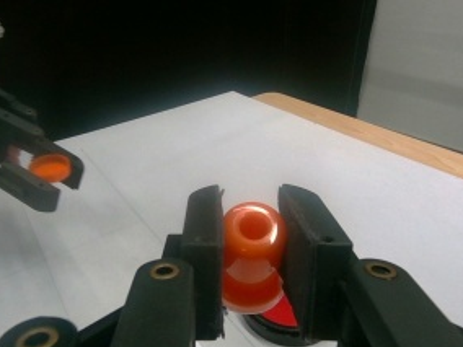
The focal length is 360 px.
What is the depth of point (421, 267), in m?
0.27
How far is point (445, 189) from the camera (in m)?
0.36
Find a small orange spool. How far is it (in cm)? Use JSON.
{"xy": [255, 224], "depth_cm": 9.5}
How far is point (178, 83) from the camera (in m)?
0.96
